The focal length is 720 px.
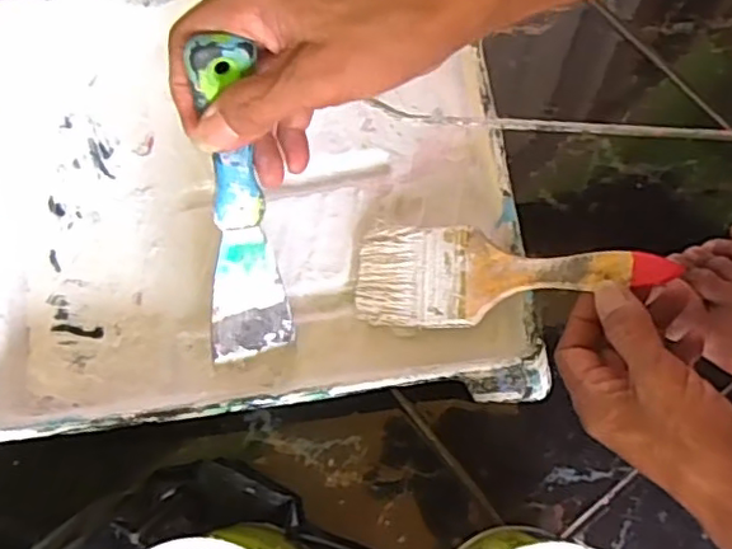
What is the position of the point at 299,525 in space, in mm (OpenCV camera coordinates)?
(-40, 149, 433)

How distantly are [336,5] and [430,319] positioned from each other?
0.197 meters

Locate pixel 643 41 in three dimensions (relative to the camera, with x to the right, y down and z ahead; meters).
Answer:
(0.203, -0.171, 0.524)

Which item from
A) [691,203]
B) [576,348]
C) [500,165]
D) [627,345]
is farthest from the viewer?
[691,203]

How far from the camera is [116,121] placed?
0.517 meters

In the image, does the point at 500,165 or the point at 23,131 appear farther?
the point at 23,131

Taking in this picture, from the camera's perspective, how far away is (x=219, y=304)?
1.307 feet

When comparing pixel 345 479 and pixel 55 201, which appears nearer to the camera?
pixel 345 479

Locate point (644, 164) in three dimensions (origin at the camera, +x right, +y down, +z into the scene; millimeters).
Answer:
(194, -76, 500)

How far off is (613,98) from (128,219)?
35.4 centimetres

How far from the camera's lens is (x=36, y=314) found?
19.16 inches

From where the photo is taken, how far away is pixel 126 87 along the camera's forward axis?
519 millimetres

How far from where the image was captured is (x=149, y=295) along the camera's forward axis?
0.478 m

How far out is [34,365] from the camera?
478mm

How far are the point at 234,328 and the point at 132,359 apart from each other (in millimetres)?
96

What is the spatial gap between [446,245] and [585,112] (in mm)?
172

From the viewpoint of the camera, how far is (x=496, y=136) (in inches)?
17.11

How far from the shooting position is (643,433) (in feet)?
1.084

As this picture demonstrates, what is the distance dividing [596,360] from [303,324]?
0.174 m

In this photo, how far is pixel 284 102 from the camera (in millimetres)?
293

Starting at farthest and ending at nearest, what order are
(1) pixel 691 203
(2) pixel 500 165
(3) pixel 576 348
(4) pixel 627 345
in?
(1) pixel 691 203
(2) pixel 500 165
(3) pixel 576 348
(4) pixel 627 345

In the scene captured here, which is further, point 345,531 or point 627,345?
point 345,531

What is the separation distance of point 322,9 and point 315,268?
0.201 meters
